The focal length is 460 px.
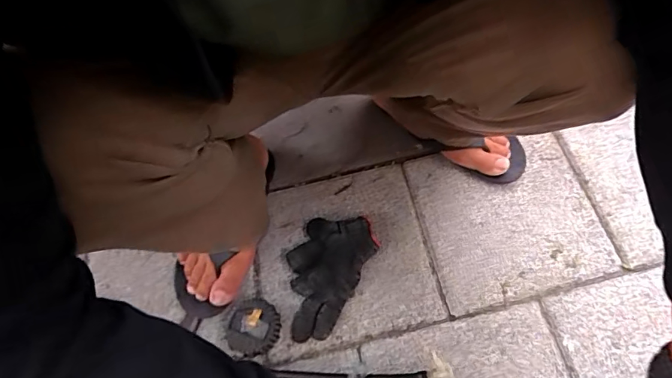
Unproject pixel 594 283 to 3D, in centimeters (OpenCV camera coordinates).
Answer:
(34.8, 12.7, 60.3)

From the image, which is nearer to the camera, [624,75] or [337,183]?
[624,75]

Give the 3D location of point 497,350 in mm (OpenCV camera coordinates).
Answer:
(203, 203, 576)

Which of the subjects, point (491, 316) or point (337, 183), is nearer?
point (491, 316)

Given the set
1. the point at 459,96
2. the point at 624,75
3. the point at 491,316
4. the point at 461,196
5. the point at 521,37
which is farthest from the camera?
the point at 461,196

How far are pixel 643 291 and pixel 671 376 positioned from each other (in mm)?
325

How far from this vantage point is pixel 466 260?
2.110 feet

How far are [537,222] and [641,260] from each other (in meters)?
0.142

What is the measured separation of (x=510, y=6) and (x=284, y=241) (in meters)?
0.463

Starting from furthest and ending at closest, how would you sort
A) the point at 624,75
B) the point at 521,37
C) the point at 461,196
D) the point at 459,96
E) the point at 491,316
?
the point at 461,196 > the point at 491,316 > the point at 459,96 > the point at 521,37 > the point at 624,75

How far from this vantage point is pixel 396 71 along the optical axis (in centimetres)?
43.0

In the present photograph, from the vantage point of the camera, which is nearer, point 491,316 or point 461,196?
point 491,316

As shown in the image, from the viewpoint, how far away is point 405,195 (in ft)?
2.285

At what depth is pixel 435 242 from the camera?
2.160 feet

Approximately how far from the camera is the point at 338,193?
0.711 meters

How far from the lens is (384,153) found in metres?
0.751

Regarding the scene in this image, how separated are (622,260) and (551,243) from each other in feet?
0.310

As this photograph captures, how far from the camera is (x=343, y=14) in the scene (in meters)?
0.346

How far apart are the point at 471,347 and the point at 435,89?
0.358 metres

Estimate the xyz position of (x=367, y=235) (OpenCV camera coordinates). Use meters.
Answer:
(0.045, 0.064, 0.644)

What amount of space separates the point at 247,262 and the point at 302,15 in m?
0.417

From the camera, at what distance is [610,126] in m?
0.700

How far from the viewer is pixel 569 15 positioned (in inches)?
12.02
